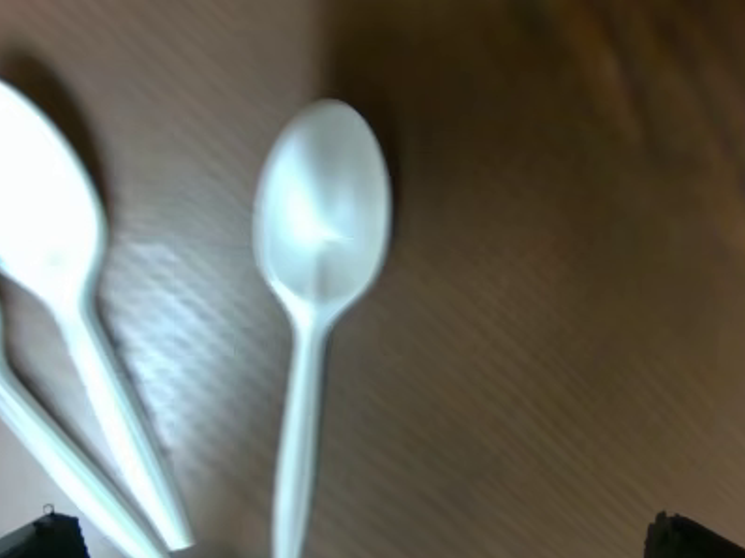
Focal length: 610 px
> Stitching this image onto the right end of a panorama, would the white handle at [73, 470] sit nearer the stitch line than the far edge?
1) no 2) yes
2
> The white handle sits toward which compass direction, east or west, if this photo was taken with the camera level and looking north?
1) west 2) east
1
